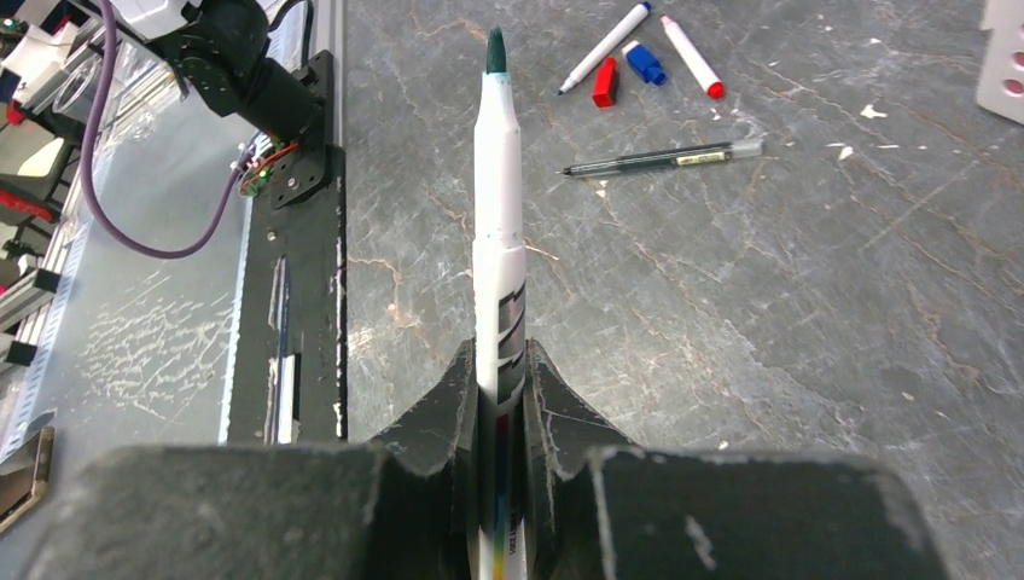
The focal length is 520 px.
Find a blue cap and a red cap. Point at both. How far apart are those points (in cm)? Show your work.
Blue cap: pixel (645, 65), depth ≈ 33.1 cm
Red cap: pixel (606, 85), depth ≈ 34.0 cm
Difference across the image ≈ 2.5 cm
Depth difference = 34.0 - 33.1 = 0.9 cm
Distance = √(difference across the image² + depth difference²) = √(2.5² + 0.9²) = 2.7 cm
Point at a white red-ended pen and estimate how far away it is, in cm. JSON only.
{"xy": [687, 51], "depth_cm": 32.3}
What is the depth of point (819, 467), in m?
0.034
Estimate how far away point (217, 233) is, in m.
0.536
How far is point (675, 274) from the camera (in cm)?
27.8
